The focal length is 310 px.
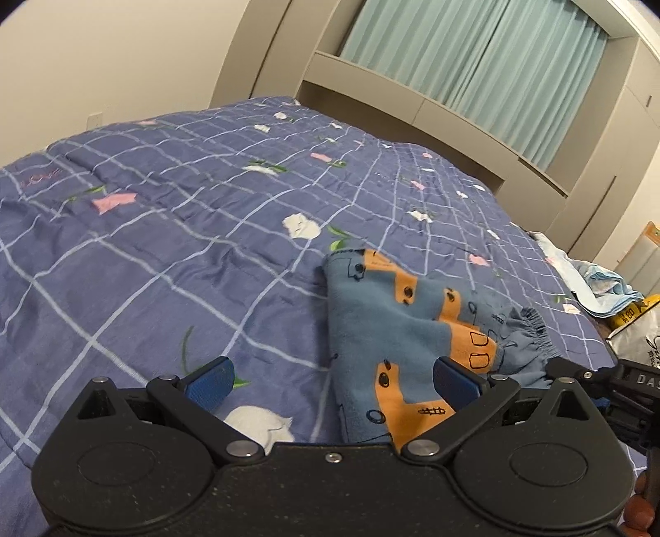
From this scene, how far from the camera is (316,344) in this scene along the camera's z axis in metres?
0.21

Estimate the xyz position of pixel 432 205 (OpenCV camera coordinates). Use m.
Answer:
(0.209, -0.174, 0.627)

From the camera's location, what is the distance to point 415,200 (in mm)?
618

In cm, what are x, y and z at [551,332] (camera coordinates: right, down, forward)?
(32.5, 6.8, 37.9)

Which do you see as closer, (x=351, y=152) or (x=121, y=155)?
(x=121, y=155)

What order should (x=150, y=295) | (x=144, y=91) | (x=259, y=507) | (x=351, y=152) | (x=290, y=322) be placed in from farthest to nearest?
(x=144, y=91)
(x=351, y=152)
(x=290, y=322)
(x=150, y=295)
(x=259, y=507)

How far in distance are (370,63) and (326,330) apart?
2244 mm

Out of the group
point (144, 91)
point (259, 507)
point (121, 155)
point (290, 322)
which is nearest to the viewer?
point (259, 507)

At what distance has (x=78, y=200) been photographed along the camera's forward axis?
200 mm

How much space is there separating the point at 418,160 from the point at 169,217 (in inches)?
39.47

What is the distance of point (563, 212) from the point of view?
1.63m

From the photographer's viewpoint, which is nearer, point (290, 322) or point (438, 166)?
point (290, 322)

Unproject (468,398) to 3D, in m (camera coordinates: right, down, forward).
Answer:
(0.051, 0.043, 0.105)

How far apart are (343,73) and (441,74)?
789 millimetres

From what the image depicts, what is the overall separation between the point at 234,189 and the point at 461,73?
2.19 metres

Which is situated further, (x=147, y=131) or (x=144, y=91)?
(x=144, y=91)

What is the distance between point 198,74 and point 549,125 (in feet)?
8.06

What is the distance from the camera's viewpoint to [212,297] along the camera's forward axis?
7.93 inches

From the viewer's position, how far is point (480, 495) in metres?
0.04

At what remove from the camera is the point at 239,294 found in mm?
218

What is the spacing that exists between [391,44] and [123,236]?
7.494 feet

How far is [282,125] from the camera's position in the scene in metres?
0.70

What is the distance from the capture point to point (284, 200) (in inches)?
13.83
